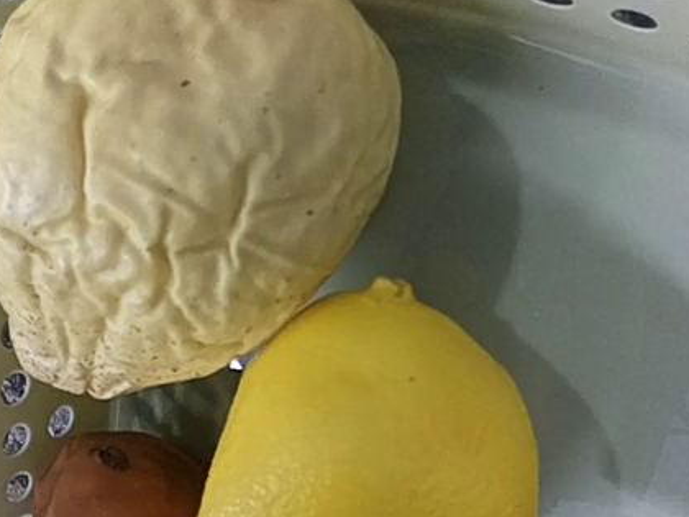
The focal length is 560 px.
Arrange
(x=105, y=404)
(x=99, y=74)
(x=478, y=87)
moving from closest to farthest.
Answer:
(x=99, y=74) < (x=478, y=87) < (x=105, y=404)

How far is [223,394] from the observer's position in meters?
0.134

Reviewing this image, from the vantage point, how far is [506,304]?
0.369ft

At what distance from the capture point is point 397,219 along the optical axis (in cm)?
11.8

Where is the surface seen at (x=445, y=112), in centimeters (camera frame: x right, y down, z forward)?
(2.1, -3.0, 11.2)

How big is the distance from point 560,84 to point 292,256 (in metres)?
0.067

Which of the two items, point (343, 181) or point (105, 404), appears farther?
point (105, 404)

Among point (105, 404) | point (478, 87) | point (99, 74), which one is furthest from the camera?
point (105, 404)

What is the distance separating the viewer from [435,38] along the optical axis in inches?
4.34

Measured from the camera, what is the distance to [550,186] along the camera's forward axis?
0.349 ft

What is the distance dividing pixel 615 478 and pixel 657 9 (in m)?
0.095

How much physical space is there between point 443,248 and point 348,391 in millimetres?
52

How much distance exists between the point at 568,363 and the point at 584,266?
0.021 meters

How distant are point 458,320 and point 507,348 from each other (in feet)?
0.039

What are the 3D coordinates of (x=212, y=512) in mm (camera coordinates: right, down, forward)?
(-18, 34, 70)

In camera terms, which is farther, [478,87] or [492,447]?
[478,87]

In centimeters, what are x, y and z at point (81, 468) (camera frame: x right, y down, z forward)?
(-5.6, 4.3, 10.4)

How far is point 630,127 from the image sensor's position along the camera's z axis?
0.099 metres

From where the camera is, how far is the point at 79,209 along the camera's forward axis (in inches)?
2.51

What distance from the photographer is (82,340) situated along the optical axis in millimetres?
76

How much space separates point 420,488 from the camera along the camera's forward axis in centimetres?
6.7

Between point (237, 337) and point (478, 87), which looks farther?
point (478, 87)

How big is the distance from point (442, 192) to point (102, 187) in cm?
7.1
